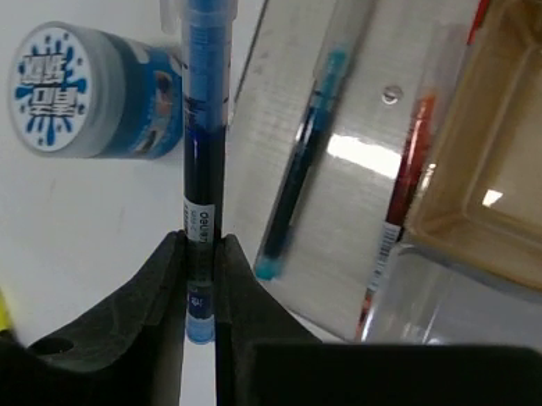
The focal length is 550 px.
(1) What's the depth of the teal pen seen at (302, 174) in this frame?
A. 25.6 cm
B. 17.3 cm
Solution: A
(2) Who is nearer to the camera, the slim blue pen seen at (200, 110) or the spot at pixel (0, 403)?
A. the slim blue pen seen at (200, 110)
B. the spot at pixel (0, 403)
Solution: B
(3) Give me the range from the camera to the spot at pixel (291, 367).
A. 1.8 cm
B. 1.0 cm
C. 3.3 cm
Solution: C
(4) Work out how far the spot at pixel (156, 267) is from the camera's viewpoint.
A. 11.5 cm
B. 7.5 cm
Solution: A
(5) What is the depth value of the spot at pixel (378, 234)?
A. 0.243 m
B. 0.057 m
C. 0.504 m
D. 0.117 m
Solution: A
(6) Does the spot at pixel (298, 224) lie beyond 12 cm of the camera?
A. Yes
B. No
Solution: A
